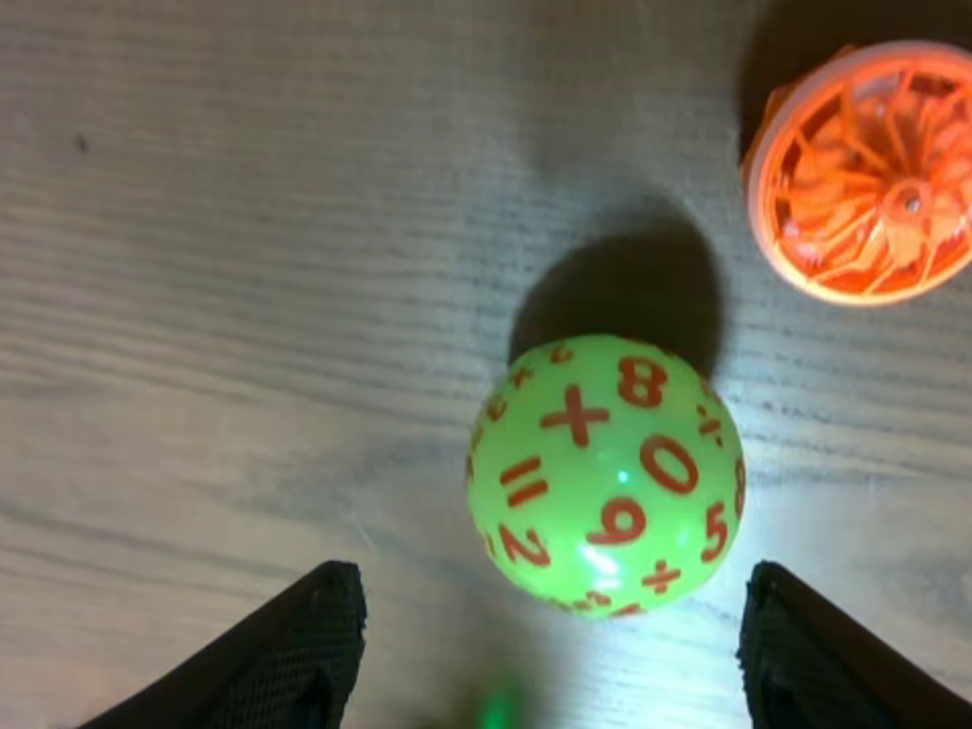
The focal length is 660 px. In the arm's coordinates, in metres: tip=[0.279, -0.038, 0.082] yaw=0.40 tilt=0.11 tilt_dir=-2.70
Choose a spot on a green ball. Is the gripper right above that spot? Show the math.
Green ball: at (608, 476)
Where the gripper would land: (556, 450)
Offset right in the image ≈ 0.010 m
Offset up in the image ≈ -0.002 m
Image right, in the arm's axes = (cos(yaw), sin(yaw)) = (cos(0.40), sin(0.40)) = (0.921, 0.389)
Image up, in the arm's axes = (-sin(yaw), cos(yaw)) = (-0.389, 0.921)
Move = offset right · image right + offset up · image up = 0.010 · (0.921, 0.389) + (-0.002) · (-0.389, 0.921) = (0.010, 0.002) m
Target = tip + move = (0.279, -0.038) + (0.010, 0.002) = (0.289, -0.036) m
Distance to move = √(0.010² + 0.002²) = 0.010 m
Lined up (within 0.02 m)? 0.010 < 0.02, so yes
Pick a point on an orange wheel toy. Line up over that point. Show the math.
Orange wheel toy: at (883, 173)
Where the gripper would land: (556, 450)
Offset right in the image ≈ 0.059 m
Offset up in the image ≈ 0.051 m
Image right, in the arm's axes = (cos(yaw), sin(yaw)) = (cos(0.40), sin(0.40)) = (0.921, 0.389)
Image up, in the arm's axes = (-sin(yaw), cos(yaw)) = (-0.389, 0.921)
Move = offset right · image right + offset up · image up = 0.059 · (0.921, 0.389) + 0.051 · (-0.389, 0.921) = (0.035, 0.070) m
Target = tip + move = (0.279, -0.038) + (0.035, 0.070) = (0.314, 0.032) m
Distance to move = √(0.035² + 0.070²) = 0.078 m
Lined up already (within 0.02 m)? 0.078 ≥ 0.02, so no
